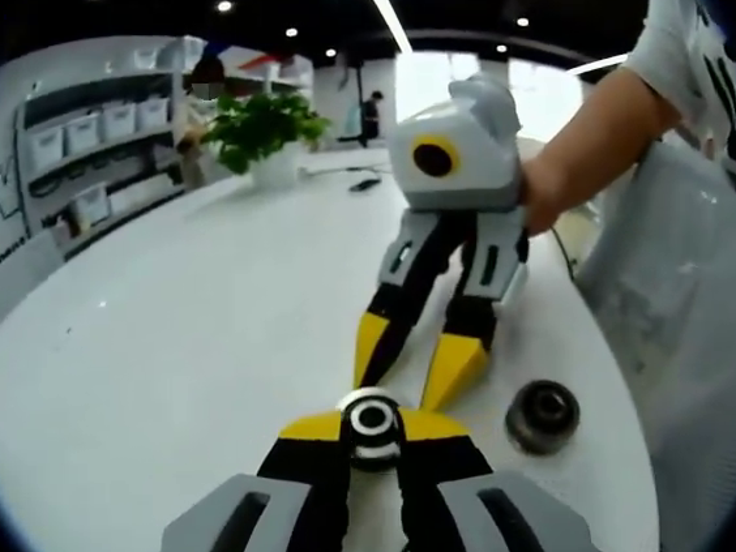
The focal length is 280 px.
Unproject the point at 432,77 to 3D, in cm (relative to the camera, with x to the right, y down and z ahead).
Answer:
(107.2, -332.1, 367.8)

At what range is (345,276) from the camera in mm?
274

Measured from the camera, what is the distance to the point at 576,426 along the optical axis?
3.82 inches

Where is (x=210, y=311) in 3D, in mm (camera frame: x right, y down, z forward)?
(-150, 33, 232)

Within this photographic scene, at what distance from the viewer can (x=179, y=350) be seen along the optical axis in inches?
7.26

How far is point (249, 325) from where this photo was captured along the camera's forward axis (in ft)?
0.70

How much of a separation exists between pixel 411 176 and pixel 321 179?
2.218 ft

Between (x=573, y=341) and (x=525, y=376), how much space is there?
0.06 metres

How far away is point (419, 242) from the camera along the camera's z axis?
18.0cm

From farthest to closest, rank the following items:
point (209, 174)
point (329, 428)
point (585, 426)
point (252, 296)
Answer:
point (209, 174)
point (252, 296)
point (585, 426)
point (329, 428)

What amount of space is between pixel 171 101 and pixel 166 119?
22.0 cm

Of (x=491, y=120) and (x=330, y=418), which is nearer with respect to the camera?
(x=330, y=418)

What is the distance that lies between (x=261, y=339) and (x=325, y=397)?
7.6 cm

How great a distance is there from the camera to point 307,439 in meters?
0.08

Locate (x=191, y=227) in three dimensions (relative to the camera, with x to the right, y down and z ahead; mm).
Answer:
(-372, -104, 493)

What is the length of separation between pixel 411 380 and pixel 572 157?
22.8 centimetres

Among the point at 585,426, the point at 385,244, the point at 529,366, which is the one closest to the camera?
the point at 585,426

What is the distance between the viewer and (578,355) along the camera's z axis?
0.15m

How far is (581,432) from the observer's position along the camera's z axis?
0.342 feet

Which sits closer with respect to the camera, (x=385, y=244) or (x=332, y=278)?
(x=332, y=278)

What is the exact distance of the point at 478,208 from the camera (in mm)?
161

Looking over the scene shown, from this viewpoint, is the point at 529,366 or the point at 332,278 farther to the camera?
the point at 332,278

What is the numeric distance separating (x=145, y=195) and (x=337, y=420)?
2.61 metres
